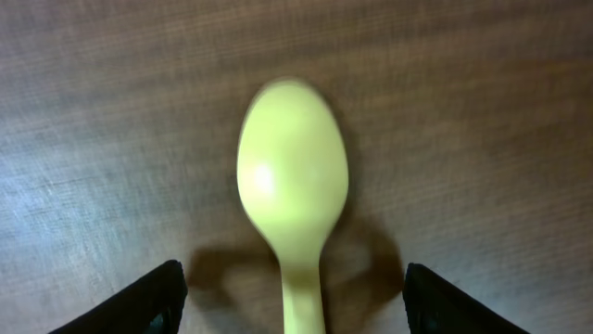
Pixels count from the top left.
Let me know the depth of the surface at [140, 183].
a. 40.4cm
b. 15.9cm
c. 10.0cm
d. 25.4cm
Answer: c. 10.0cm
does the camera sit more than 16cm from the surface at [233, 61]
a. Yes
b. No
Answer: b. No
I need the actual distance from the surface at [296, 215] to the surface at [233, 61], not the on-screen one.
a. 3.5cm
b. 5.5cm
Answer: b. 5.5cm
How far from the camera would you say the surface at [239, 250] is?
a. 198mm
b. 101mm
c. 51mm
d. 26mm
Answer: b. 101mm
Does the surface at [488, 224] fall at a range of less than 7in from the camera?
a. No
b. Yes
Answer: b. Yes
